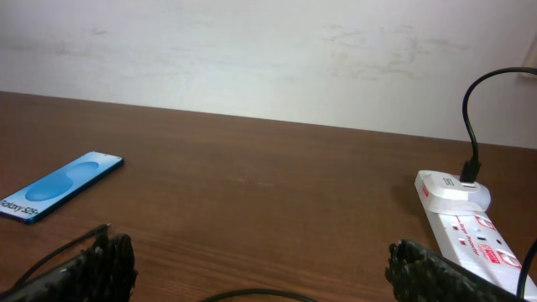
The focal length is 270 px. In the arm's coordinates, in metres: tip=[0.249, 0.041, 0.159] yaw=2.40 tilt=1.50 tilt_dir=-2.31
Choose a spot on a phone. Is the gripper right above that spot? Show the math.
Phone: at (30, 204)
Where the gripper would land: below the picture
Offset right in the picture ≈ -0.307 m
Offset up in the picture ≈ 0.205 m
Picture right, in the arm's axes = (cos(yaw), sin(yaw)) = (cos(2.40), sin(2.40)) = (-0.737, 0.675)
Picture up, in the arm's axes = (-sin(yaw), cos(yaw)) = (-0.675, -0.737)
Move = offset right · picture right + offset up · picture up = -0.307 · (-0.737, 0.675) + 0.205 · (-0.675, -0.737) = (0.088, -0.358) m
Goal = tip + move = (0.249, 0.041) + (0.088, -0.358) = (0.337, -0.317) m
Length of the move = √(0.088² + (-0.358)²) = 0.369 m
Lined up (within 0.02 m)? 0.369 ≥ 0.02, so no
